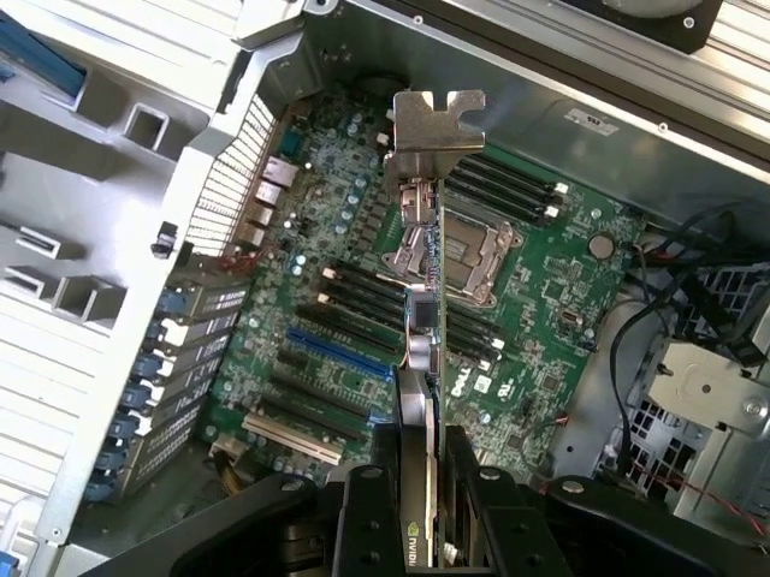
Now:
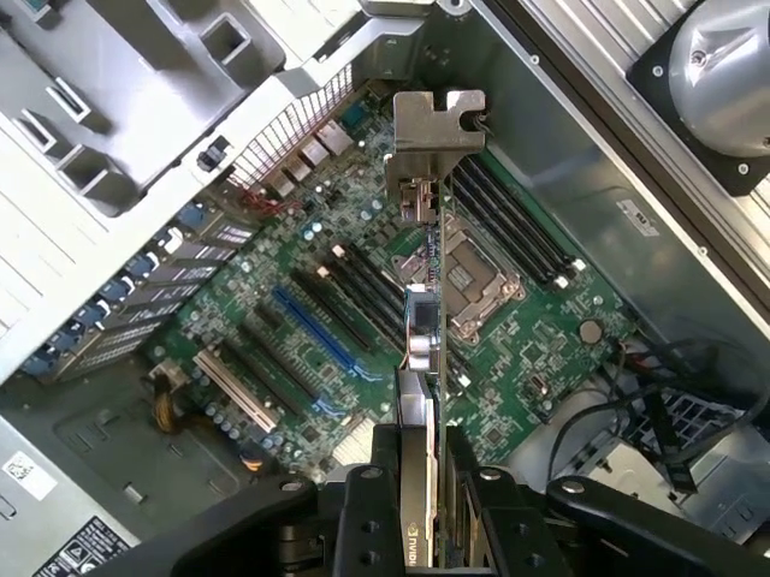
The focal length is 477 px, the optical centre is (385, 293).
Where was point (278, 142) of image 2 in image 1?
[228, 200]
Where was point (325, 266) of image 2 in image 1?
[323, 292]
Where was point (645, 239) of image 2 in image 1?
[609, 138]
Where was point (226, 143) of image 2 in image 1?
[173, 225]
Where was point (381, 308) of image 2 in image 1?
[392, 308]
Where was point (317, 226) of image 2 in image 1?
[300, 259]
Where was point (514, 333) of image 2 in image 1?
[528, 279]
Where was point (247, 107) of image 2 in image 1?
[175, 185]
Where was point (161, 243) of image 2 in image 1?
[160, 337]
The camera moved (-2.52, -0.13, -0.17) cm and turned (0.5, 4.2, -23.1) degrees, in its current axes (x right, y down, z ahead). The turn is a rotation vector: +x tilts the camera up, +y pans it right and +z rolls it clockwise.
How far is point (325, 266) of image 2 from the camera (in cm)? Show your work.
Same point in image 1: (323, 292)
Lens distortion: small
With the camera's turn undone = (323, 292) rotated by (-0.5, -4.2, 23.1) degrees = (293, 265)
Disparity in x = 293 − 325 = -32 px
Pixels from centre = 293 − 385 = -92 px
Depth = (focal length × move right − pixels from centre × move ahead) ÷ disparity = (477 × (-2.52) − (-92) × (-0.17)) ÷ (-32) = (-1202.04 − 15.64) ÷ (-32) = -1217.68 ÷ (-32) = 38.1 cm
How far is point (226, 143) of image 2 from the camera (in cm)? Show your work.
Same point in image 1: (173, 225)
Lens distortion: small
With the camera's turn undone = (173, 225) rotated by (-0.5, -4.2, 23.1) degrees = (176, 140)
Disparity in x = 176 − 226 = -50 px
Pixels from centre = 176 − 385 = -209 px
Depth = (focal length × move right − pixels from centre × move ahead) ÷ disparity = (477 × (-2.52) − (-209) × (-0.17)) ÷ (-50) = (-1202.04 − 35.53) ÷ (-50) = -1237.57 ÷ (-50) = 24.8 cm
